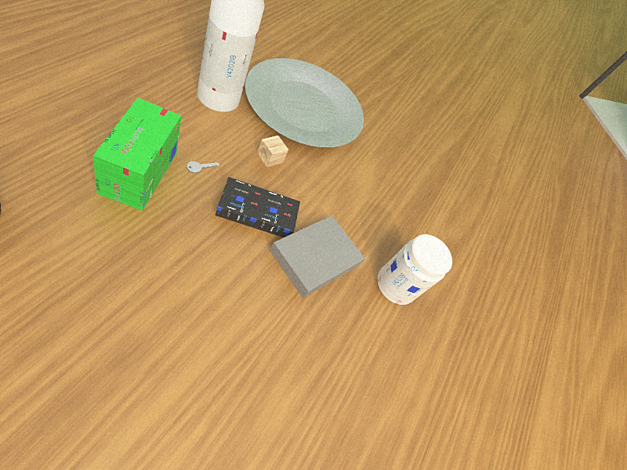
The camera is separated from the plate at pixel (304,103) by 831mm.
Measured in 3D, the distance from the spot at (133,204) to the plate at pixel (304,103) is 405mm.
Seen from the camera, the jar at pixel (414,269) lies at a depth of 583mm.
